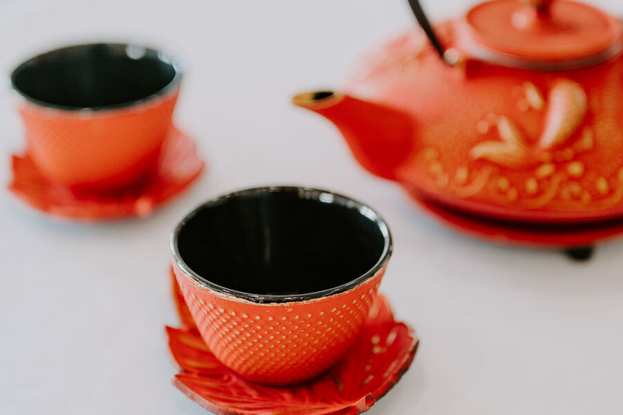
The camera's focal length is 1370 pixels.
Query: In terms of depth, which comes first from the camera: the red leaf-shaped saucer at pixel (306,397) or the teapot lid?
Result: The red leaf-shaped saucer.
